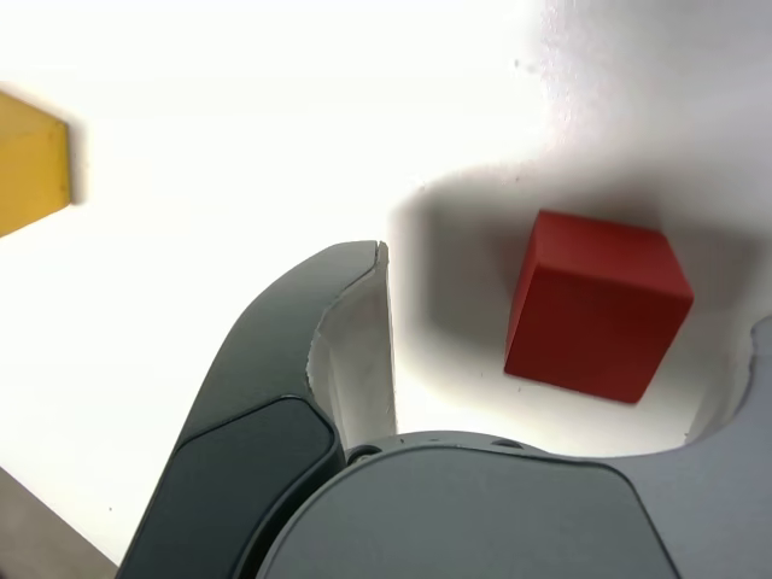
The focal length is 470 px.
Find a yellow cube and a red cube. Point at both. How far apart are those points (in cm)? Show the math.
Yellow cube: pixel (31, 163), depth ≈ 18.7 cm
Red cube: pixel (597, 303), depth ≈ 12.4 cm
Gap in the image plane ≈ 20.5 cm
Depth gap = 18.7 − 12.4 = 6.3 cm
Distance = √(gap in the image plane² + depth gap²) = √(20.5² + 6.3²) = 21.4 cm
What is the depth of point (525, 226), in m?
0.16
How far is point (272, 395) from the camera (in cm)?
7.5
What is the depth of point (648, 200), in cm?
14.6
